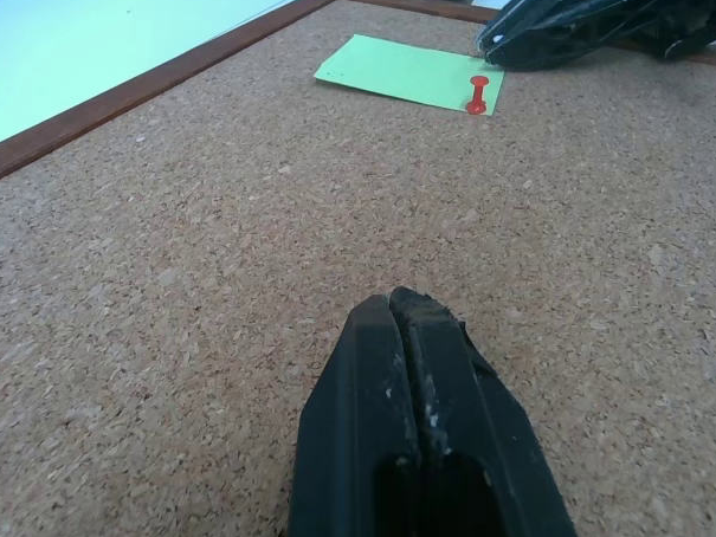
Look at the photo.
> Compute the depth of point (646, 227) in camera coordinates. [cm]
13.1 centimeters
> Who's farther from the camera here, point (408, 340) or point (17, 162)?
Point (17, 162)
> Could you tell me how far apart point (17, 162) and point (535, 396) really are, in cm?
17.6 centimeters
